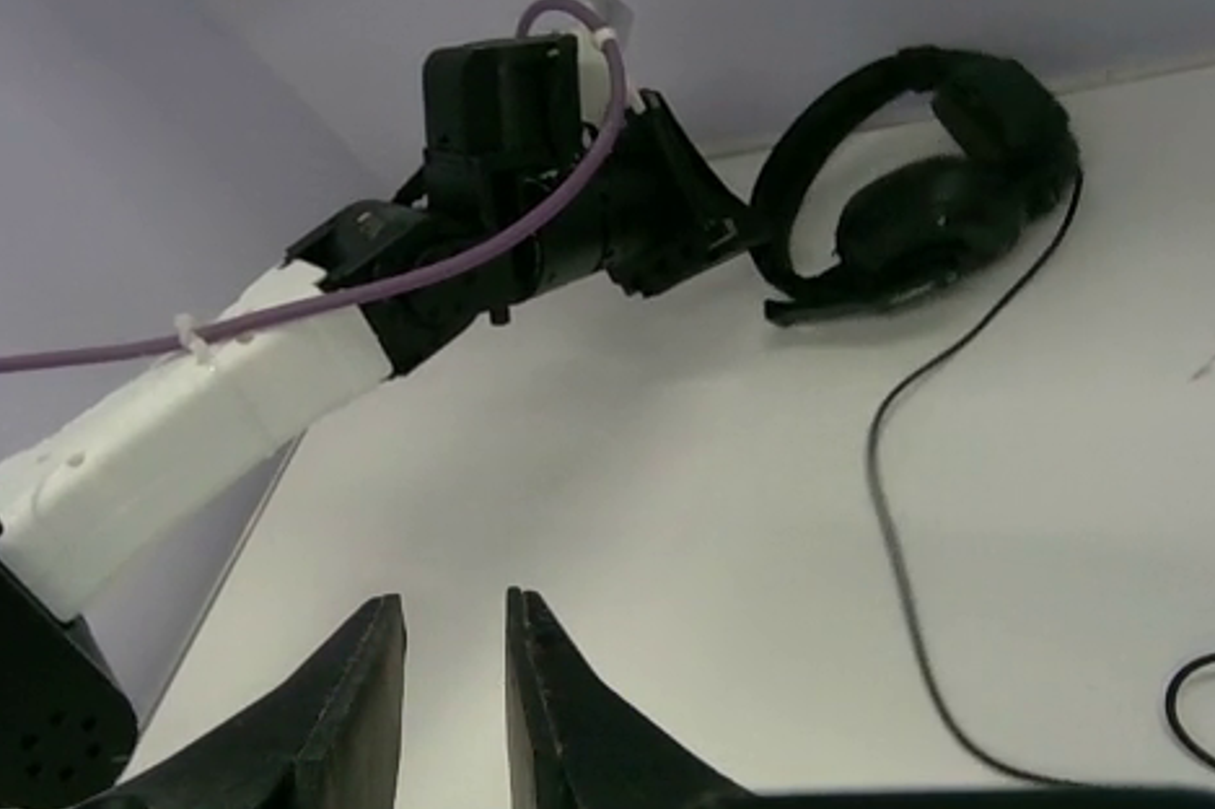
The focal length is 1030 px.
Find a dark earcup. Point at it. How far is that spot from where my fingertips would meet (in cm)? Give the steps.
Where the fingertips would meet: at (453, 614), depth ≈ 14.9 cm
Dark earcup: at (941, 216), depth ≈ 50.7 cm
Forward = object depth - fingertip depth = 50.7 - 14.9 = 35.8 cm
Right of the fingertips ≈ 23.1 cm
Down from the fingertips ≈ -15.1 cm
Total distance = sqrt(forward^2 + right^2 + down^2) = sqrt(35.8^2 + 23.1^2 + (-15.1)^2) = 45.2 cm
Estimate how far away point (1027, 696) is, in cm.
41.4
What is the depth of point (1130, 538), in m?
0.421
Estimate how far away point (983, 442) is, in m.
0.487
